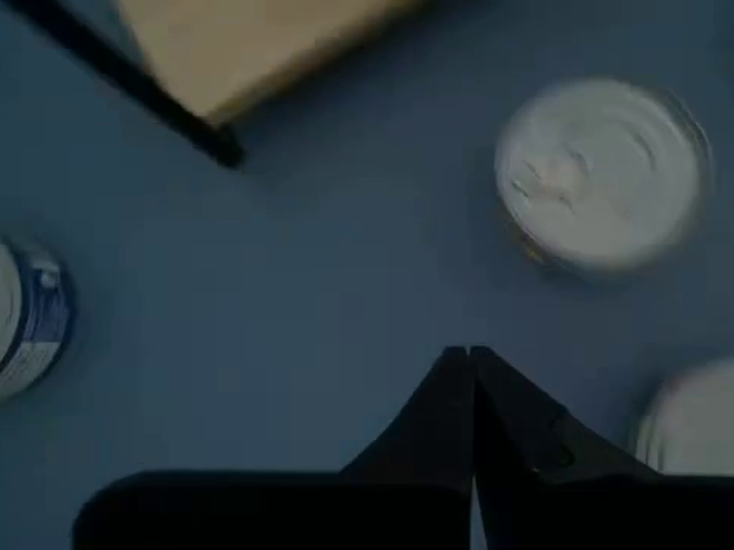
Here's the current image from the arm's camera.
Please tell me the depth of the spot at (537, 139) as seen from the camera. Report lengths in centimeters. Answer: 19.9 centimeters
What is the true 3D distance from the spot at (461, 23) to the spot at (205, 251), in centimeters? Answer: 17.2 centimeters
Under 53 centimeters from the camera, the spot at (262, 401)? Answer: yes
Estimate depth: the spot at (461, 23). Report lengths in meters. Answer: 0.249 meters
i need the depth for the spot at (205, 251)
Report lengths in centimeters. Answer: 25.4 centimeters
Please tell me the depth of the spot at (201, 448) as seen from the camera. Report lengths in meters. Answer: 0.236 meters
